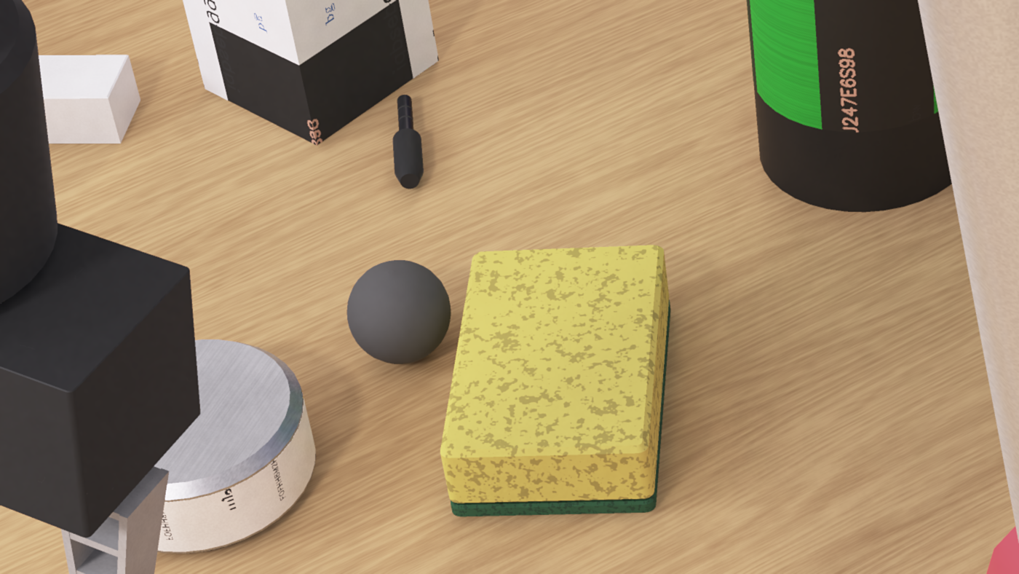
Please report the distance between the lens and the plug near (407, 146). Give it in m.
~1.094 meters.

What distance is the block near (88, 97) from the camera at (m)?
~1.129 meters.

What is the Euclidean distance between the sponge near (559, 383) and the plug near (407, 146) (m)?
~0.191 meters.

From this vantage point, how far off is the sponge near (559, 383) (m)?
~0.938 meters.

